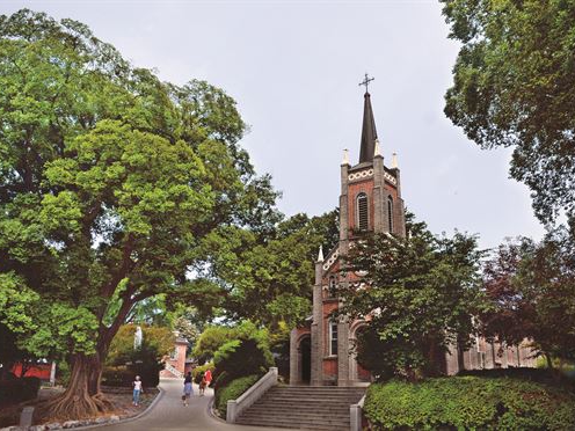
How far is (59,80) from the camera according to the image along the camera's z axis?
54.5ft

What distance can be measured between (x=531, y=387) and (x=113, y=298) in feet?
50.0

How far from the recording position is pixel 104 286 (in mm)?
18670

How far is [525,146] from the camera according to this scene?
14245 millimetres

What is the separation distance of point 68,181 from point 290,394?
42.2ft

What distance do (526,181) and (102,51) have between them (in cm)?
1588

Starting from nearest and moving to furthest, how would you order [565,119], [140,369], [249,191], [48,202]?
1. [565,119]
2. [48,202]
3. [249,191]
4. [140,369]

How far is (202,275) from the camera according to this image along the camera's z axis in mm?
19384

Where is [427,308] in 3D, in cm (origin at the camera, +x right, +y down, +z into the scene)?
(427, 286, 1525)

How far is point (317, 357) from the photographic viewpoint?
93.8ft

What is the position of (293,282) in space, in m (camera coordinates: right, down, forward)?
(0.26, 2.74, 20.46)

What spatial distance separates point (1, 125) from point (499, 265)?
17.3 m

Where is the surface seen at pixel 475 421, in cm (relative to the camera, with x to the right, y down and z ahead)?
(502, 548, 1330)

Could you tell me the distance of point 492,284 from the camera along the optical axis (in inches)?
659

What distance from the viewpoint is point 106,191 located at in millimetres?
16648

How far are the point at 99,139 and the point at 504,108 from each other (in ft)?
39.3

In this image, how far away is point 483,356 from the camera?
3692 centimetres

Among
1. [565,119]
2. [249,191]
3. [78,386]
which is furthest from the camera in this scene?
[249,191]

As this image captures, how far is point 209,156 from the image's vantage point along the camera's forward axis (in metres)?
18.7

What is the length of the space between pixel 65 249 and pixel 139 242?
107 inches

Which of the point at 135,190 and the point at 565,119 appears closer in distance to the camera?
the point at 565,119

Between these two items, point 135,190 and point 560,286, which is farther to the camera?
point 135,190

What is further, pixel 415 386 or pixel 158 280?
pixel 158 280
